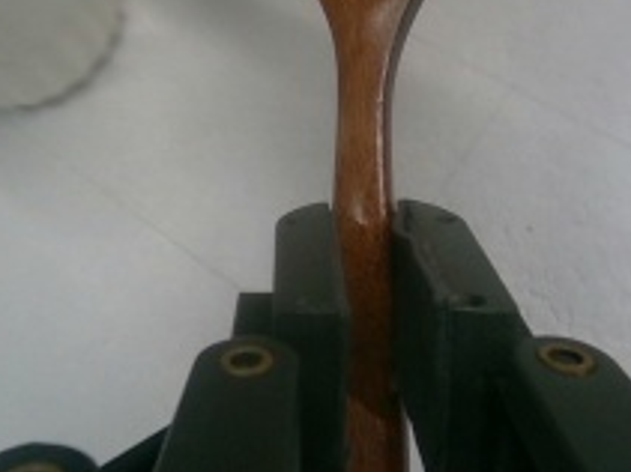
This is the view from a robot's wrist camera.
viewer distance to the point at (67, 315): 7 inches
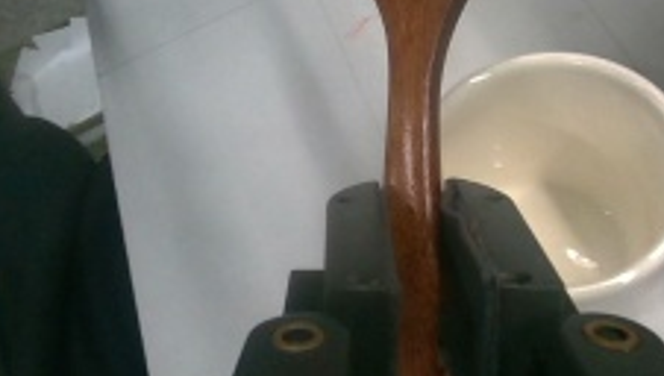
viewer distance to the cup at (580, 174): 7 inches
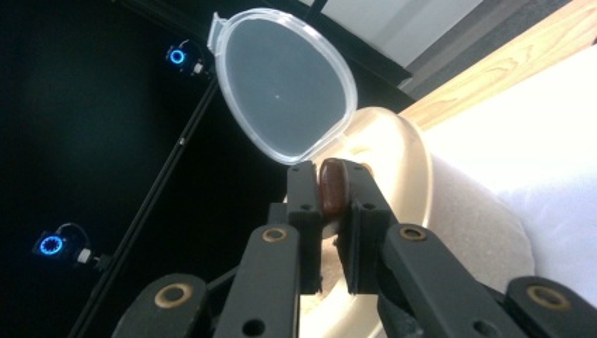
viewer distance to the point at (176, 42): 54 inches
